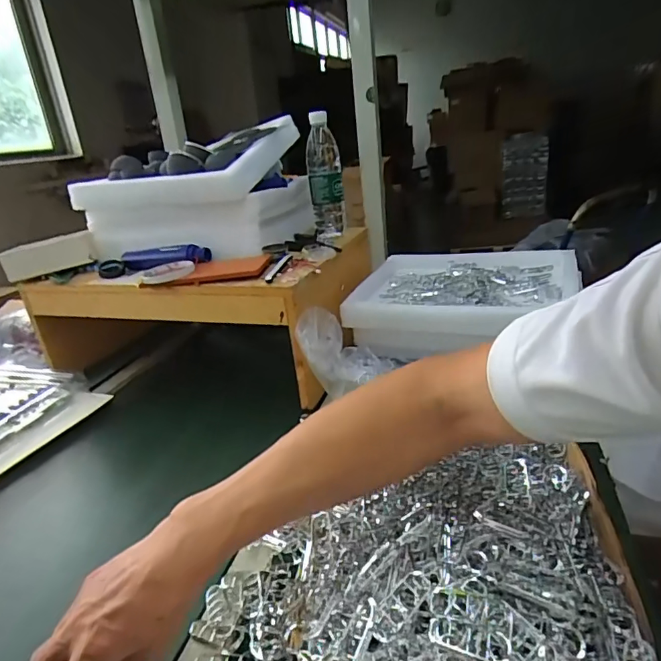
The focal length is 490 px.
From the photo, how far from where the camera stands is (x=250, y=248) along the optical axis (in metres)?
0.892

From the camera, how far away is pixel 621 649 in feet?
1.098

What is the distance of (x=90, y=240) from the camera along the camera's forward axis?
3.090ft

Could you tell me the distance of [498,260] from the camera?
929mm

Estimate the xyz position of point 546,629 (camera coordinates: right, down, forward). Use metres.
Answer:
(0.148, 0.205, 0.333)

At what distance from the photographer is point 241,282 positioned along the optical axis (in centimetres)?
74.6

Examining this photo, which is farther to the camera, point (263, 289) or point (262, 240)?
point (262, 240)

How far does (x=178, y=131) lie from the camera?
1.175m

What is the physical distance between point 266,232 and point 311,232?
15.8 cm

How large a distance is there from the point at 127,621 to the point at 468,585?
0.254 meters

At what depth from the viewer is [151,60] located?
1095mm

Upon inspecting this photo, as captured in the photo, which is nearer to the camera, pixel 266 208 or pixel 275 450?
pixel 275 450

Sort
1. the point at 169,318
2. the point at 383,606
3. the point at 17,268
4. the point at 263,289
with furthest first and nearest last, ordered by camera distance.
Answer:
1. the point at 17,268
2. the point at 169,318
3. the point at 263,289
4. the point at 383,606

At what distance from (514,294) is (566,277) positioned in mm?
94

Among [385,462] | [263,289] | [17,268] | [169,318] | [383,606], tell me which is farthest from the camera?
[17,268]

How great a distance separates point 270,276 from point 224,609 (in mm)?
443

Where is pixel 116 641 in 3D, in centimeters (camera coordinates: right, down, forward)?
(-15.6, 22.7, 35.5)

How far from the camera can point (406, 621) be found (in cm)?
34.7

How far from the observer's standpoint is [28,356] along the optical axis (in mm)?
1070

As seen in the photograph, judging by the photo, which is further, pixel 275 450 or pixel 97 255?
pixel 97 255

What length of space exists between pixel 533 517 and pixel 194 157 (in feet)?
2.432

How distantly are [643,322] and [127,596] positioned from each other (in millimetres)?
397

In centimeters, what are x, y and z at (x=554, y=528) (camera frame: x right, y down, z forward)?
(19.2, 17.0, 41.7)
